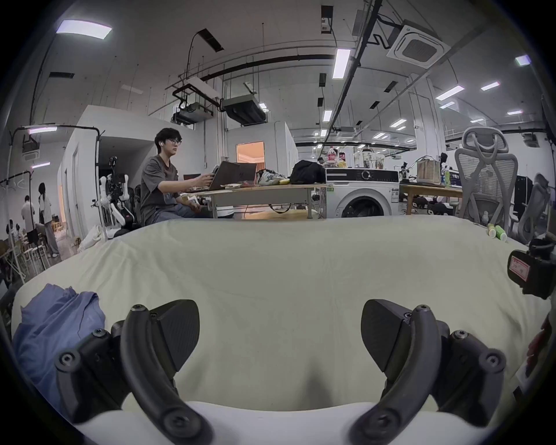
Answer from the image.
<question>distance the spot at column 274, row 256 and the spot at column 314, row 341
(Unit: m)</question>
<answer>0.252</answer>
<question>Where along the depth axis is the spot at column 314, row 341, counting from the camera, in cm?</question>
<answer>15.9</answer>
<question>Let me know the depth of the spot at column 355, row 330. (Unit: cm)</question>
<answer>16.4</answer>
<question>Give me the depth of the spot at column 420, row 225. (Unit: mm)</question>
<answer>556</answer>
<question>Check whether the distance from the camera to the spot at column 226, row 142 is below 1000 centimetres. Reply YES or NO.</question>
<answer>YES.</answer>
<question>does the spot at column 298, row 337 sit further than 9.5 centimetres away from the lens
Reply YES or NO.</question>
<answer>YES.</answer>
